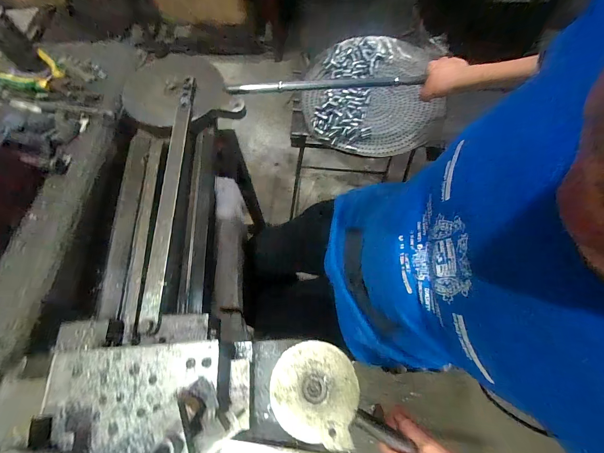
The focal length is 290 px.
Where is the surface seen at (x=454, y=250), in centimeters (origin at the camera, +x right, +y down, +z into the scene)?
(14.9, 2.3, 27.9)

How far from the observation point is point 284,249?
2.361ft

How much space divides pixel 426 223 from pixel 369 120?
50.0cm

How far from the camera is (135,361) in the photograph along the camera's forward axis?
0.313 meters

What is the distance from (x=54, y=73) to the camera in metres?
0.588

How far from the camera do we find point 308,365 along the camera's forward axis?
334 mm

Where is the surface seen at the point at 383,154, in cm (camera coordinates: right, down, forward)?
(20.2, -18.1, 71.3)

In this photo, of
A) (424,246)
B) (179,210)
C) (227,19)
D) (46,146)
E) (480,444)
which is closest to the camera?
(424,246)

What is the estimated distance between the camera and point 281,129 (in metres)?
1.659

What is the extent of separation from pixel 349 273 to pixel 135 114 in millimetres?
487

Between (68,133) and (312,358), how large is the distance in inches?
23.83

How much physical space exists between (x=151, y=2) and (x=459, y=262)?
2.230 m

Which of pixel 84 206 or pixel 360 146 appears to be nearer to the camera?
pixel 84 206

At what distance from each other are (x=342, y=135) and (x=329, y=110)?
8.6 cm

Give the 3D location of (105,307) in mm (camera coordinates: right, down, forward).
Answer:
(-276, 113, 401)

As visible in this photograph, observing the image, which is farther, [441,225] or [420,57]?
[420,57]

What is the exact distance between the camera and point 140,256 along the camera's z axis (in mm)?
455

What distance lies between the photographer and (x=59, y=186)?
50.0 cm

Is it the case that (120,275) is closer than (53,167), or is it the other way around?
(120,275)

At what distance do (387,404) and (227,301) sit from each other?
926mm

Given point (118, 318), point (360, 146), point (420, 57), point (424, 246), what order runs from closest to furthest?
point (424, 246), point (118, 318), point (360, 146), point (420, 57)

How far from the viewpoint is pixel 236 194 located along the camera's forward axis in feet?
2.155

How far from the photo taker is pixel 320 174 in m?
1.539
